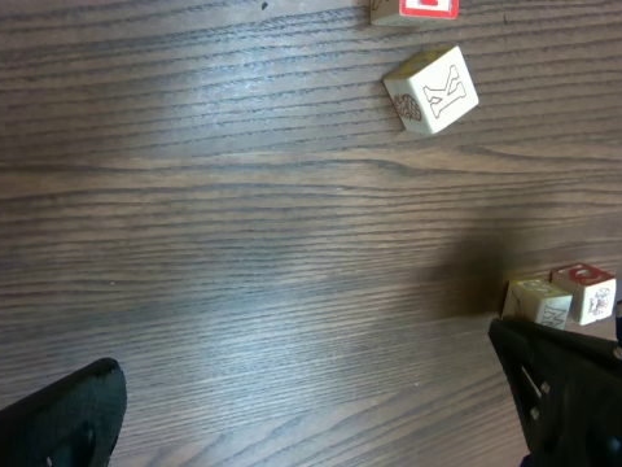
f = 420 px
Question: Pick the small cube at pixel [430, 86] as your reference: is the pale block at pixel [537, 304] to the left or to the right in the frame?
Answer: right

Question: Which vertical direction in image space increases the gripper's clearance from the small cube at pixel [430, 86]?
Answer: down

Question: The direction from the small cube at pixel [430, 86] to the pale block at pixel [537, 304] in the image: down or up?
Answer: down

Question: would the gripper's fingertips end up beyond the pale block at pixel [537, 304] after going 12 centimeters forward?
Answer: no

